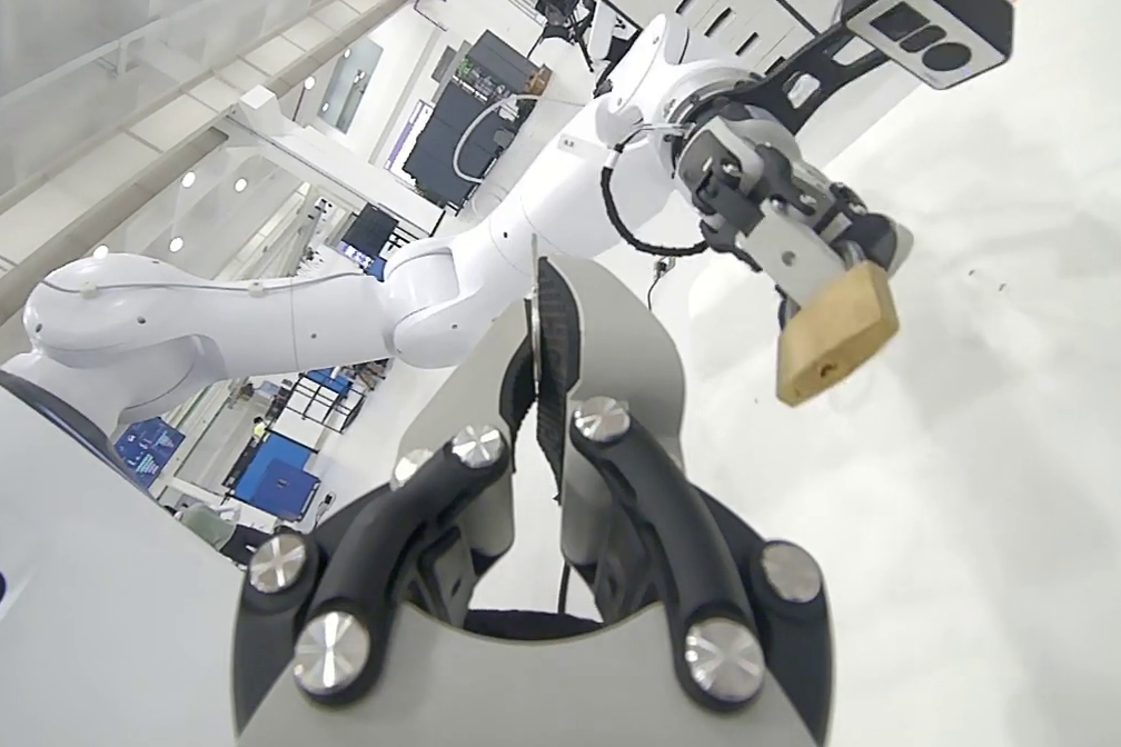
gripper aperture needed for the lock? Looks like 0.03m.
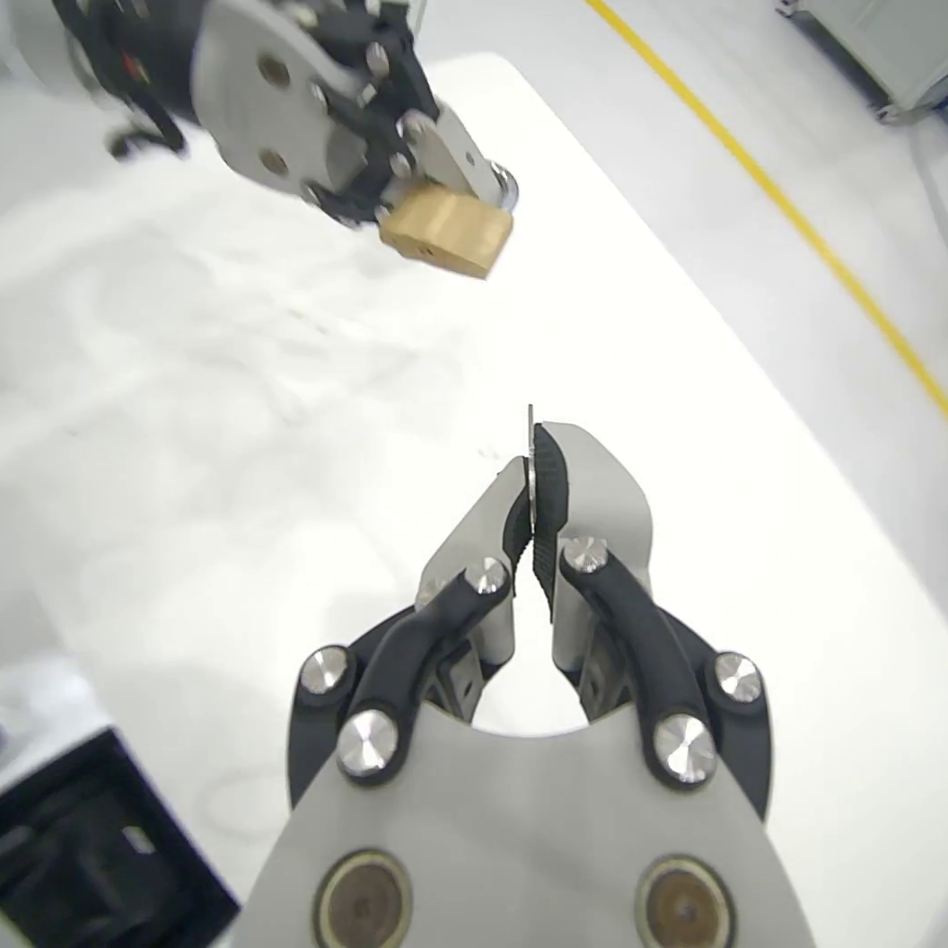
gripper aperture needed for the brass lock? Looks like 0.03m.
